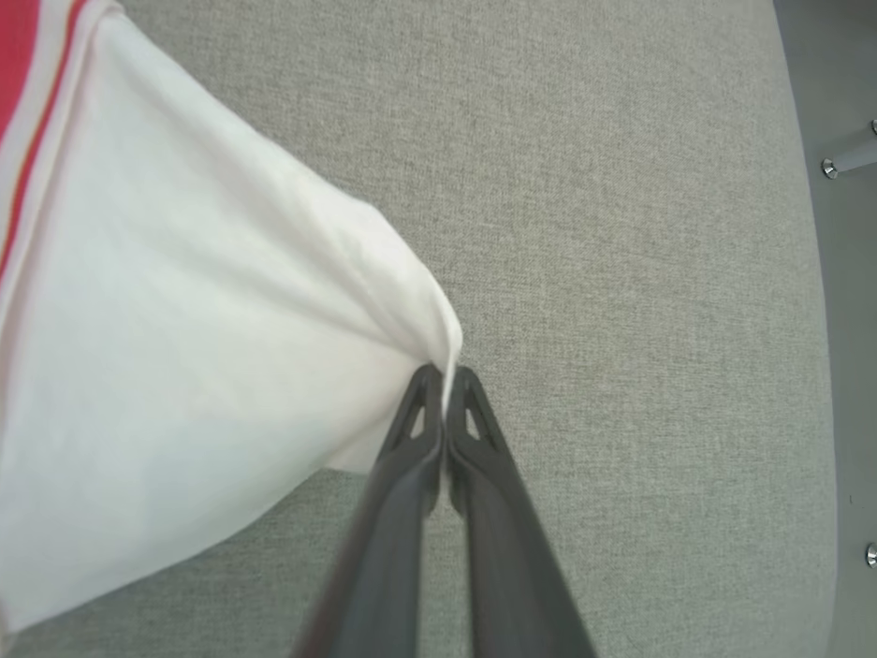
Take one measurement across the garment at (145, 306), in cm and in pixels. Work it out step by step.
Real size ≈ 15.5 cm
Edges: (145, 38), (145, 574)
Apparent size = 574 - 38 = 536 px
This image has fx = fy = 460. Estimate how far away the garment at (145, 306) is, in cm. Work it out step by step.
Distance = focal length * real size / apparent size = 460 * 15.5 / 536 = 13.3 cm
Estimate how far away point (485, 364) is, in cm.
15.6
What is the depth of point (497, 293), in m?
0.16
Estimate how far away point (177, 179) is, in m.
0.13
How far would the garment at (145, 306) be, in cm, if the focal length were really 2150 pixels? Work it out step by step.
Distance = focal length * real size / apparent size = 2150 * 15.5 / 536 = 62.2 cm
